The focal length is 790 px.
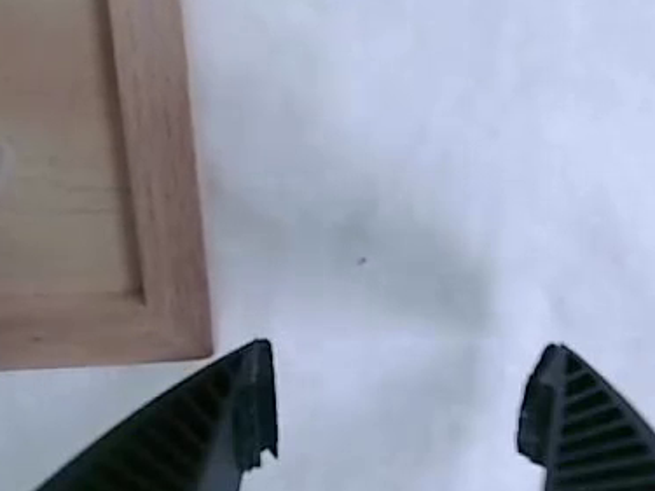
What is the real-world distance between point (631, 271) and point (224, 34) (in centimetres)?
8.3

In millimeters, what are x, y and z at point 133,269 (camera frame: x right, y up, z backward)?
(-35, -4, -141)

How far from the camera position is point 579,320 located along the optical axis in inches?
5.78

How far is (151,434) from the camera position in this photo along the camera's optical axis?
103mm

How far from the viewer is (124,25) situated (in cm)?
12.7

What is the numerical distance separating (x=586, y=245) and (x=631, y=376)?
0.094ft

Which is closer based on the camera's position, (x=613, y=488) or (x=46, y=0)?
(x=613, y=488)

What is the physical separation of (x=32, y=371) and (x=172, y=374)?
0.026 m

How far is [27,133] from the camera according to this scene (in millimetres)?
132

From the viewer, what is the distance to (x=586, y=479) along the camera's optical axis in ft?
0.312

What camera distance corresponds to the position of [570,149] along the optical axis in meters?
0.135

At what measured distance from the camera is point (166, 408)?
4.28 inches

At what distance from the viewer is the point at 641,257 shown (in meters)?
0.143

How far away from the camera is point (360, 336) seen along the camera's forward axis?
0.147m

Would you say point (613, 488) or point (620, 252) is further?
point (620, 252)

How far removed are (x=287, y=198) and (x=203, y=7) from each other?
0.034m

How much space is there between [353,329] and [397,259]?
1.6 cm

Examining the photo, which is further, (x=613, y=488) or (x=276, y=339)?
(x=276, y=339)

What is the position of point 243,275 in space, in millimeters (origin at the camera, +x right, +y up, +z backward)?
(-15, -5, -140)

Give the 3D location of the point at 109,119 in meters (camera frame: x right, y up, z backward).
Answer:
(-0.037, 0.021, -0.132)

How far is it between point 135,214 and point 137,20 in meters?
0.032
